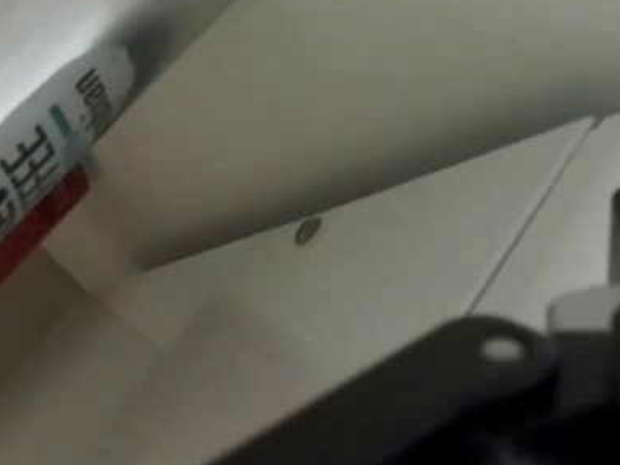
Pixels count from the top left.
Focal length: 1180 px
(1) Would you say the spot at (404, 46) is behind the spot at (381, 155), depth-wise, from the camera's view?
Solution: No
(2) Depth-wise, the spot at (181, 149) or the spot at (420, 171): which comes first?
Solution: The spot at (420, 171) is closer to the camera.
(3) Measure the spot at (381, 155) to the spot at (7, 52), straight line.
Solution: approx 115 mm
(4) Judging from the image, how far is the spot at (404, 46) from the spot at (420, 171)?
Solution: Just about 52 mm.
